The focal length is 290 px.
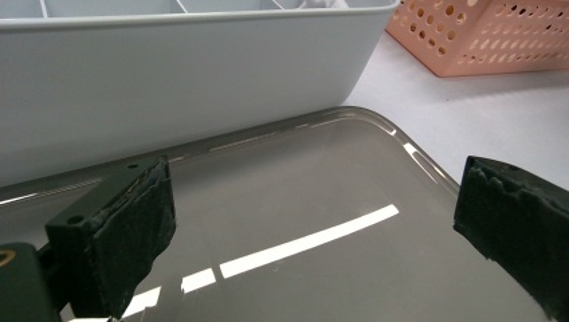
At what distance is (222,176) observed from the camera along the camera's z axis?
0.157 m

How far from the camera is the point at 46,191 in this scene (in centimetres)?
13.0

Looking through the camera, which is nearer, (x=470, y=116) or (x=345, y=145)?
(x=345, y=145)

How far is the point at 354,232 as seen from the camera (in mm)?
152

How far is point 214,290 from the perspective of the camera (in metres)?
0.120

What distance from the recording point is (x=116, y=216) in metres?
0.062

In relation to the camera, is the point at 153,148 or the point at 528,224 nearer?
the point at 528,224

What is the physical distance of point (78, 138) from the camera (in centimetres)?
12.5

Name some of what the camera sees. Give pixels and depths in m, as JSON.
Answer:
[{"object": "matt grey plastic organiser", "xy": [187, 79], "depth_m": 0.130}]

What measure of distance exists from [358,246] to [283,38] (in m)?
0.109

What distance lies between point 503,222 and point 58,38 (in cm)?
14.1

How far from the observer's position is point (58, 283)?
0.181 ft

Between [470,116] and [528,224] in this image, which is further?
[470,116]

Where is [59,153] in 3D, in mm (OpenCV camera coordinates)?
(-98, -3, 126)

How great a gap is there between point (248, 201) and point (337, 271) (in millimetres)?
55

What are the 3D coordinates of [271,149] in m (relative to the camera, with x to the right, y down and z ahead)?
(-0.008, -0.007, 0.176)

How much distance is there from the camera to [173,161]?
0.156m

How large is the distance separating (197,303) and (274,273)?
0.112ft
